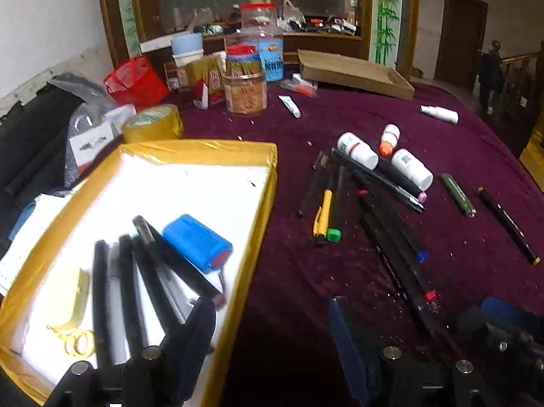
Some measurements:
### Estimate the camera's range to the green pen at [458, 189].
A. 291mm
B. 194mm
A. 291mm

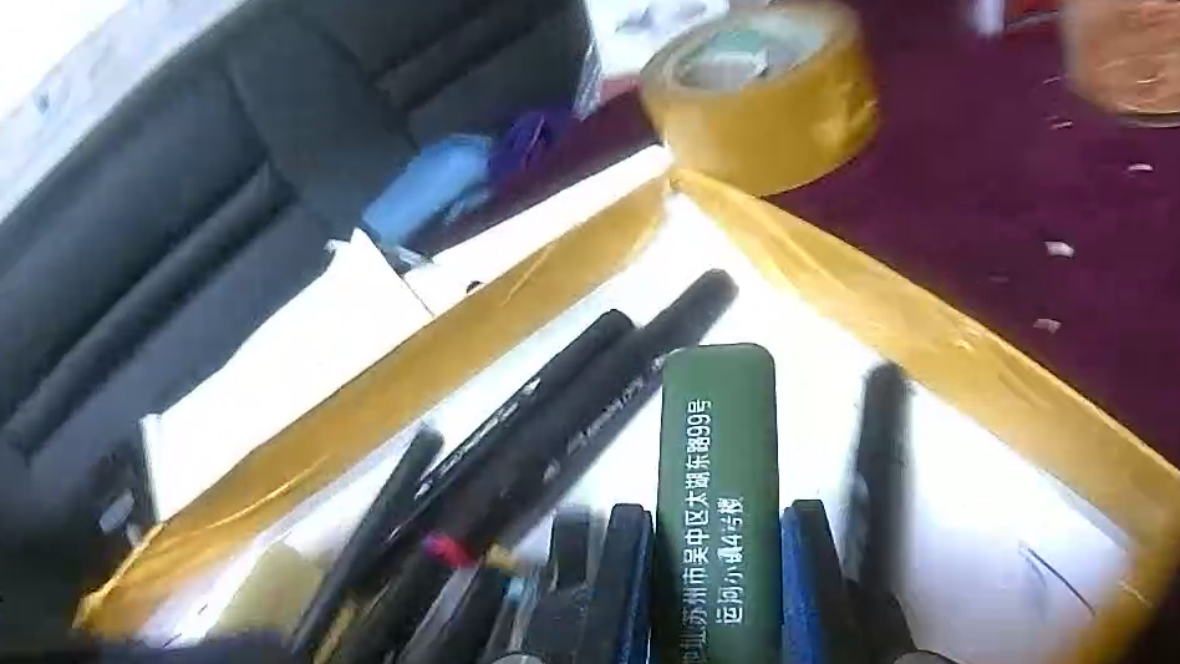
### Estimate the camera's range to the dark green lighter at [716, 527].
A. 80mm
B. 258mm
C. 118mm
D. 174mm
C. 118mm

